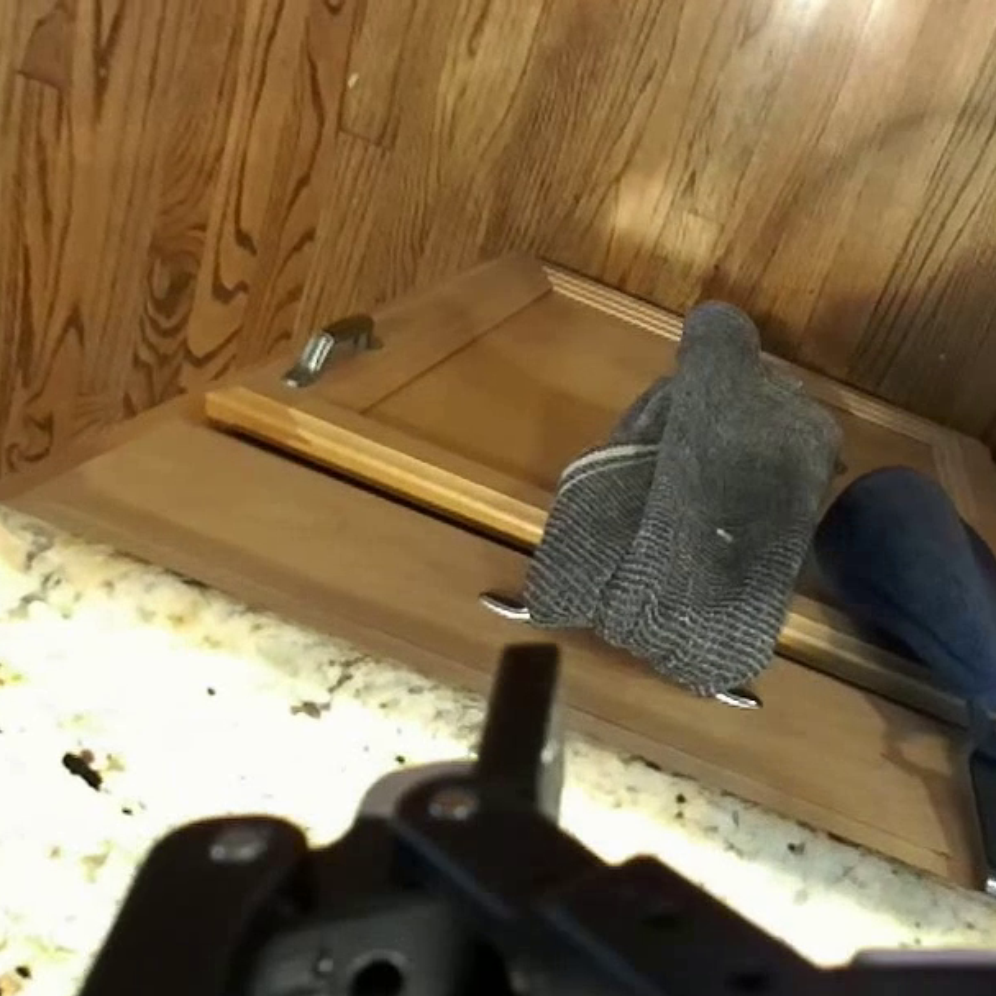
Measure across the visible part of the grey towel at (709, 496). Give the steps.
Physical size ≈ 11.2 cm
Opposite edges: (585, 453), (811, 532)
Apparent size = sqrt((811 - 585)^2 + (532 - 453)^2) = 239 px
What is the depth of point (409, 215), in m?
1.243
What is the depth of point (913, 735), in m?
0.544
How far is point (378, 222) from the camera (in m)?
1.249
